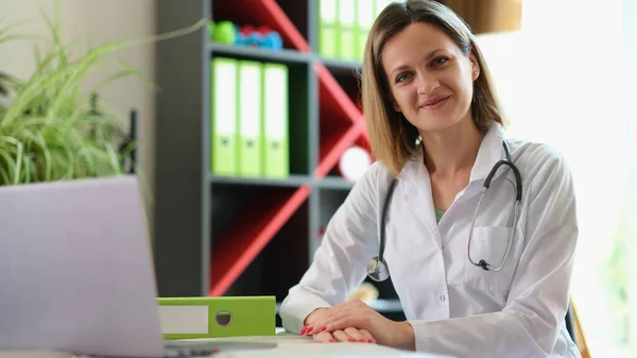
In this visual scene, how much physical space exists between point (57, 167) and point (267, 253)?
43.6 inches

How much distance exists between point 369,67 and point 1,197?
1.02 meters

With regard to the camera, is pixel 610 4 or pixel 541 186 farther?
pixel 610 4

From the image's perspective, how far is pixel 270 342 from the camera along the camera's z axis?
1166 millimetres

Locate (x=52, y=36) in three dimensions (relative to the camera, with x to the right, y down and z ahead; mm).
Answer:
(-900, -481, 2682)

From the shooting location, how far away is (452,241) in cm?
162

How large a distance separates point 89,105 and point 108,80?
271 mm

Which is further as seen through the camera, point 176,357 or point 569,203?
point 569,203

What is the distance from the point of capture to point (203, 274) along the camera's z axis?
8.51ft

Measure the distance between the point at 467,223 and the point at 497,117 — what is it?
290 millimetres

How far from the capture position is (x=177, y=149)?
2.75 metres

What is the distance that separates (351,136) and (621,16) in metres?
1.03

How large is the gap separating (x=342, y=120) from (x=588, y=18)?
3.26 ft

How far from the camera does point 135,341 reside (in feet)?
2.94

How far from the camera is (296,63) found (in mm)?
2879

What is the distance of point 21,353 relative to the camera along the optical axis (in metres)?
0.98

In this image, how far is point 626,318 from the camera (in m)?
2.98

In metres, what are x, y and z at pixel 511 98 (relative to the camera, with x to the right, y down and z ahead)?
(0.72, -0.30, 2.95)

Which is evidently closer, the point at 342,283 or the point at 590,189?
the point at 342,283

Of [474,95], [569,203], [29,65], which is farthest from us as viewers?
[29,65]

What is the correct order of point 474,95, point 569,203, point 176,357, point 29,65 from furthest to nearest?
point 29,65 → point 474,95 → point 569,203 → point 176,357

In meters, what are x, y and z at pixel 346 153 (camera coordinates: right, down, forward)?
(0.11, -0.10, 3.06)

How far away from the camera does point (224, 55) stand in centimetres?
278
